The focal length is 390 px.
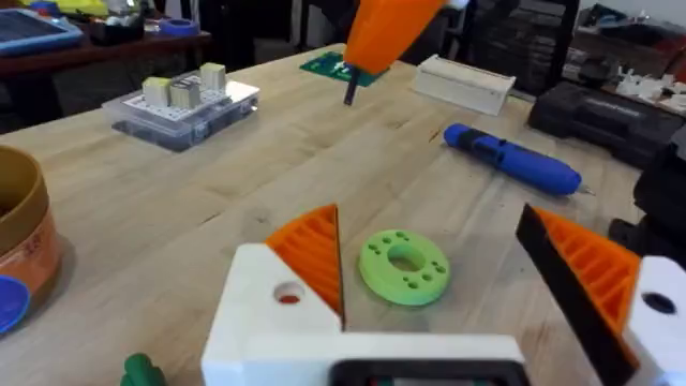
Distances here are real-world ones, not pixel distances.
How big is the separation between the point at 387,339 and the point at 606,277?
0.077 metres

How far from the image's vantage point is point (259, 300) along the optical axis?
147 millimetres

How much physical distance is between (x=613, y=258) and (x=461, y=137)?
19.60 inches

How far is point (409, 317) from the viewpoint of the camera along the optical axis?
0.353 metres

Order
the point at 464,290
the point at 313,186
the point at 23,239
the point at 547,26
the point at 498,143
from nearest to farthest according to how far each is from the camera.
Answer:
the point at 23,239, the point at 464,290, the point at 313,186, the point at 498,143, the point at 547,26

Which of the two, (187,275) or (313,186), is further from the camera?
(313,186)

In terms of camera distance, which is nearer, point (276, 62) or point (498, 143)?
point (498, 143)

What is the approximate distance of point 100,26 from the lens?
1019 millimetres

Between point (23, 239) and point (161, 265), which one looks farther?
point (161, 265)

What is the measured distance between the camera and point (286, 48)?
7.815 ft

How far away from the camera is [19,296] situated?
0.280 meters

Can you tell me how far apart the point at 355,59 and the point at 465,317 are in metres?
0.278

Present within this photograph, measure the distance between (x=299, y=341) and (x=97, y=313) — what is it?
26.6 cm

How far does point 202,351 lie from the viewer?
0.301m

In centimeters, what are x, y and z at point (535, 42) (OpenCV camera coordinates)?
(86.3, -68.2, 172.2)

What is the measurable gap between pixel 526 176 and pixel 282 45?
214.8cm

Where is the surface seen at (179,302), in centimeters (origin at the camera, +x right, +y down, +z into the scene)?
(-13.6, 9.0, 33.2)

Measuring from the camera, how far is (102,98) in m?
2.145

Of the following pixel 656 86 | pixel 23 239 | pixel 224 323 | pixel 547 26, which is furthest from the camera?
pixel 547 26

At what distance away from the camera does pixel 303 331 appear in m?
0.133

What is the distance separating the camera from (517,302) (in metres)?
0.384

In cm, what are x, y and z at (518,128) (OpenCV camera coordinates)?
(33.5, -12.9, 73.3)
